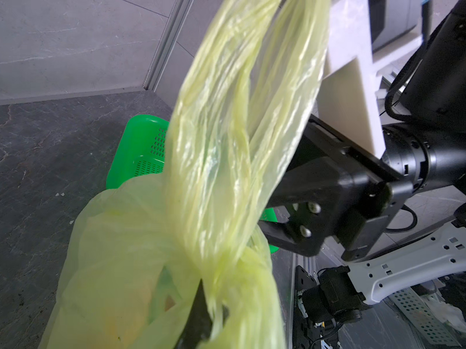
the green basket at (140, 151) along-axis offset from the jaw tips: 377 mm
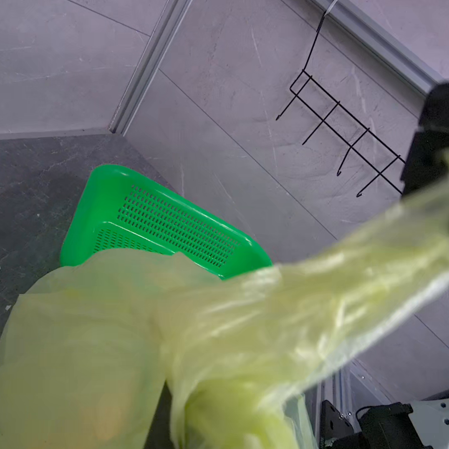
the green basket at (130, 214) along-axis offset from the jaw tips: 400 mm
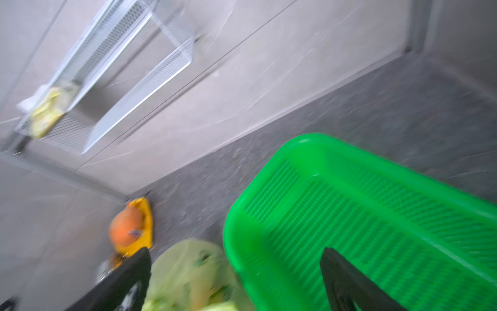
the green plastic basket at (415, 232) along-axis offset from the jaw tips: 122 mm
